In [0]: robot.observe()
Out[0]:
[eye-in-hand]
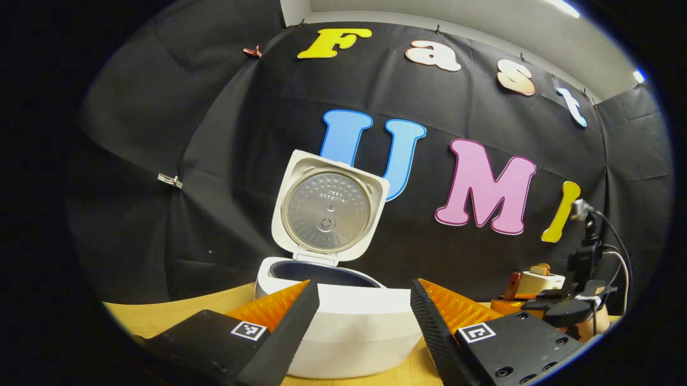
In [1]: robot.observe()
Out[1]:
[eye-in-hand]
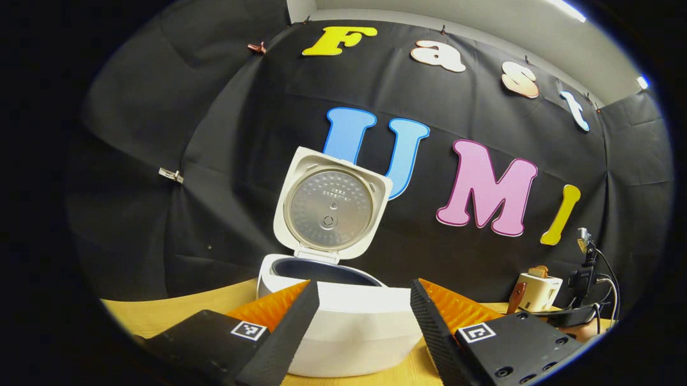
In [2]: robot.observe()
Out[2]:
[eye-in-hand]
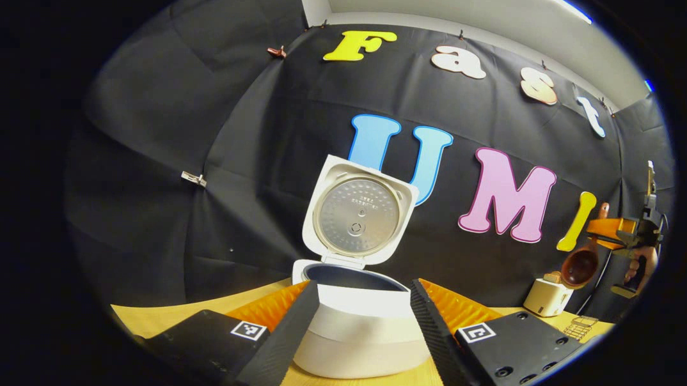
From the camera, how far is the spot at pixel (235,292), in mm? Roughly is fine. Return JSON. {"value_mm": 632}
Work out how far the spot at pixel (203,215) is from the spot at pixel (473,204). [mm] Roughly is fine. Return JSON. {"value_mm": 917}
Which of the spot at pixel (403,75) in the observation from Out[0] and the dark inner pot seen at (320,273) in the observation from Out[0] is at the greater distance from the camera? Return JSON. {"value": "spot at pixel (403,75) in the observation from Out[0]"}
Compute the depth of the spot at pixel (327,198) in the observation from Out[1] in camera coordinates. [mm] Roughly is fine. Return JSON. {"value_mm": 460}
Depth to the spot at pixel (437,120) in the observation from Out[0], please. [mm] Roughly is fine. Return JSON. {"value_mm": 568}
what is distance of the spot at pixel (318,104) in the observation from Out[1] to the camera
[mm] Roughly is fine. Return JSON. {"value_mm": 642}
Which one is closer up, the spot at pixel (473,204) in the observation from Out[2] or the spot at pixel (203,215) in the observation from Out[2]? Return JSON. {"value": "spot at pixel (473,204) in the observation from Out[2]"}
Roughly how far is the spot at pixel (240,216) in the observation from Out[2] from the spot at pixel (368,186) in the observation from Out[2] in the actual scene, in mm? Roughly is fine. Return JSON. {"value_mm": 512}
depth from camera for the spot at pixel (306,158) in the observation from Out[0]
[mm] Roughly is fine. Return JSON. {"value_mm": 415}
